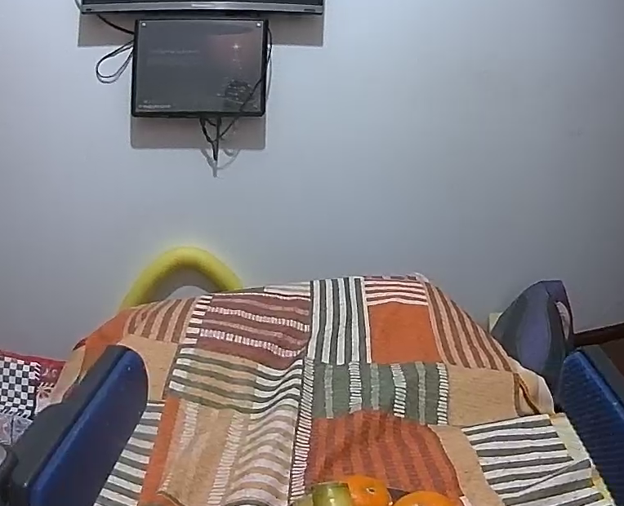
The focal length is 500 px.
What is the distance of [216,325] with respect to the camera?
787 mm

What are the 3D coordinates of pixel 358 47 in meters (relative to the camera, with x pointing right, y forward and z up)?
(0.141, 1.477, 0.642)

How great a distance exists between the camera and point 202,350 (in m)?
0.727

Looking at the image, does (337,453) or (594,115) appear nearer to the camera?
(337,453)

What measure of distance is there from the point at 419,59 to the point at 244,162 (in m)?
0.658

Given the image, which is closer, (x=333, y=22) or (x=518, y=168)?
(x=333, y=22)

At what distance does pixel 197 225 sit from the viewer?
1.534 meters

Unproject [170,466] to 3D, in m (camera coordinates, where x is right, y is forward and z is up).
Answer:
(-0.169, 0.536, -0.251)

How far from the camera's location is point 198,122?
1.452 meters

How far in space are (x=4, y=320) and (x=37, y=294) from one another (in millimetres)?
179

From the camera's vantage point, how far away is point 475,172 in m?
1.665

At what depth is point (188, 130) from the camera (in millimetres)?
1452

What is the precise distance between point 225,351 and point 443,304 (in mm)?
431

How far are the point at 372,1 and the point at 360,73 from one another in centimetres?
24.2

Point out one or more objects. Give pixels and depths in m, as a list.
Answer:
- striped patchwork cloth [208,497]: 0.498 m

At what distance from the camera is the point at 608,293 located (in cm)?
196.3

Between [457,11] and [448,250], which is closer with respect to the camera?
[457,11]

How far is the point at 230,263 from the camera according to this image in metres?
1.587
